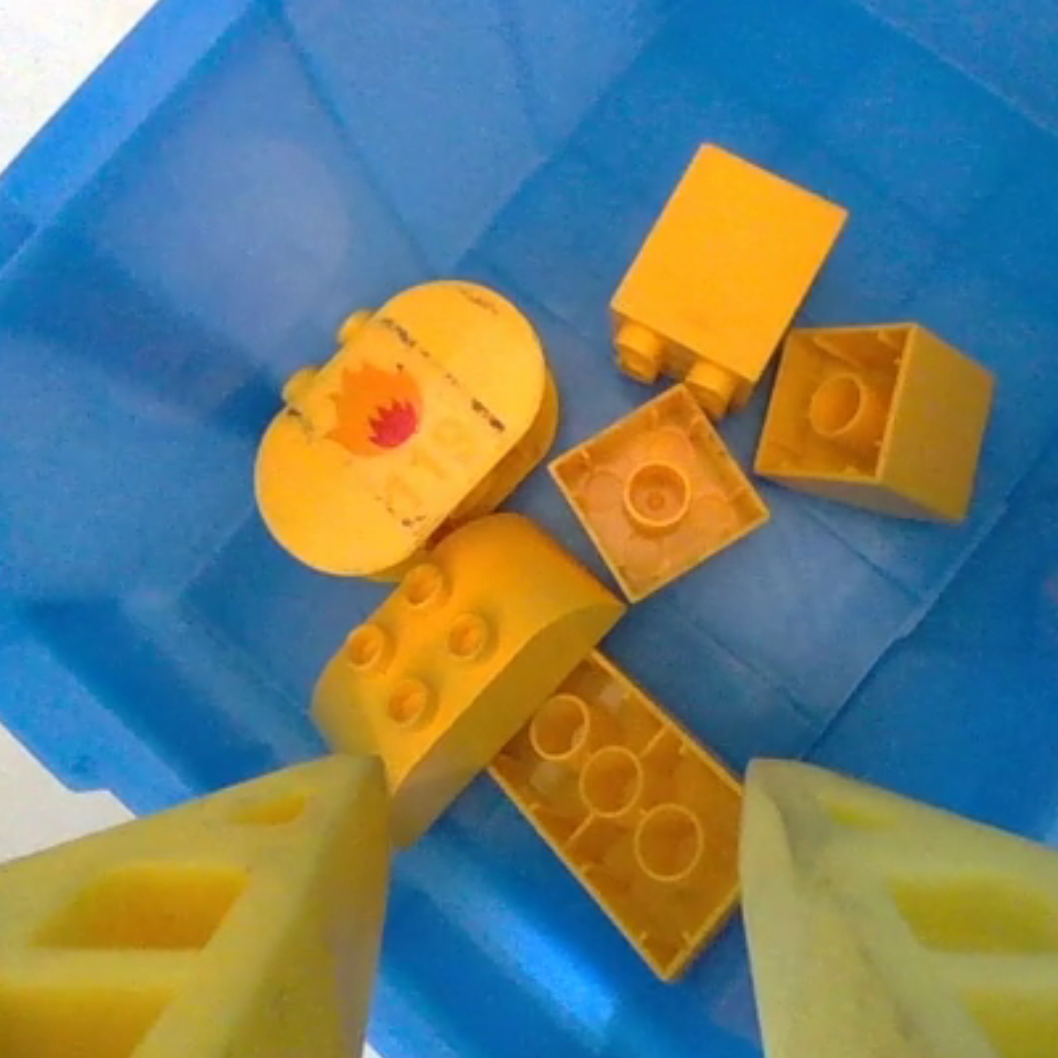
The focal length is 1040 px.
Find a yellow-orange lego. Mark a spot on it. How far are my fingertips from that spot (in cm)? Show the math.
Where the fingertips would meet: pixel (568, 805), depth: about 9.4 cm
Yellow-orange lego: pixel (726, 268), depth: about 19.5 cm
Forward = object depth - fingertip depth = 19.5 - 9.4 = 10.1 cm
Right of the fingertips: about 3.1 cm
Down from the fingertips: about -6.5 cm
Total distance = sqrt(forward^2 + right^2 + down^2) = sqrt(10.1^2 + 3.1^2 + (-6.5)^2) = 12.4 cm
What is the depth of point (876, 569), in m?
0.214
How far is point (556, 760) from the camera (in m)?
0.192
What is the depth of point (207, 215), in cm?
14.8
